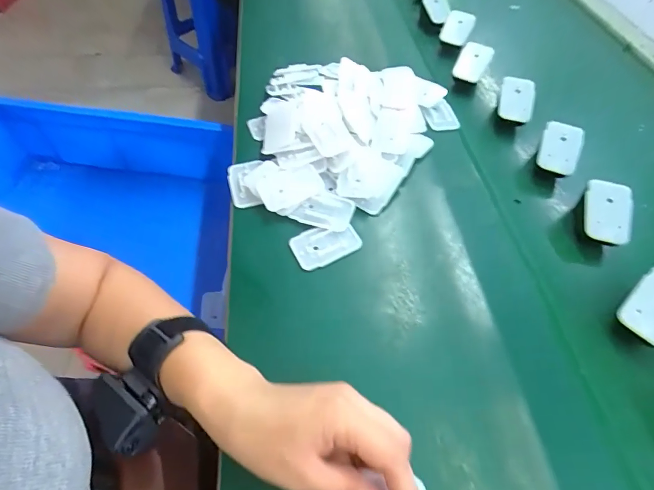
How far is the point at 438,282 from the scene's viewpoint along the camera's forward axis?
0.35 m

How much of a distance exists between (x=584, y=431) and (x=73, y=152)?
2.887ft

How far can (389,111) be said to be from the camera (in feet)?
1.51

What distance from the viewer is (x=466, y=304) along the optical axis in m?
0.34

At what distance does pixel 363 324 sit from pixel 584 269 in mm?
242

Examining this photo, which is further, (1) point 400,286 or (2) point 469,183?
(2) point 469,183

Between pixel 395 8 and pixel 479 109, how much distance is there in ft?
1.10

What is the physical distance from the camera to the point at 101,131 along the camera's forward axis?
660mm

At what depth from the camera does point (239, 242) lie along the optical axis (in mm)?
383

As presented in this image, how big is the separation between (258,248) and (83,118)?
0.50 metres

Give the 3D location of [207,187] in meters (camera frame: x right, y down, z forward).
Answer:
(-0.248, -0.119, 0.748)

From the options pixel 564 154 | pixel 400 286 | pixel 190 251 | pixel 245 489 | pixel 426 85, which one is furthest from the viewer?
pixel 190 251

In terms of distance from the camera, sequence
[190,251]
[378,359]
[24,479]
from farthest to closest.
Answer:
[190,251], [378,359], [24,479]

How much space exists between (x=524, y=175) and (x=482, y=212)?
99mm

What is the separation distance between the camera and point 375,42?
776 millimetres

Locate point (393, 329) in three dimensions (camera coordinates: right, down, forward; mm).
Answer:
(61, 78, 329)

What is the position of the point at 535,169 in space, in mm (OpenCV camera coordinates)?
(258, -94, 445)

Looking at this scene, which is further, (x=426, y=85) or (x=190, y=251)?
(x=190, y=251)

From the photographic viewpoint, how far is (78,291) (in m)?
0.28

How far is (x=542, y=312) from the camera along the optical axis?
0.35 m

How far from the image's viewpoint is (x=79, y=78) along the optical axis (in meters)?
1.47

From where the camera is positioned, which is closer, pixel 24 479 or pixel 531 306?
pixel 24 479

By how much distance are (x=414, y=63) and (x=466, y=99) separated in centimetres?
19.0
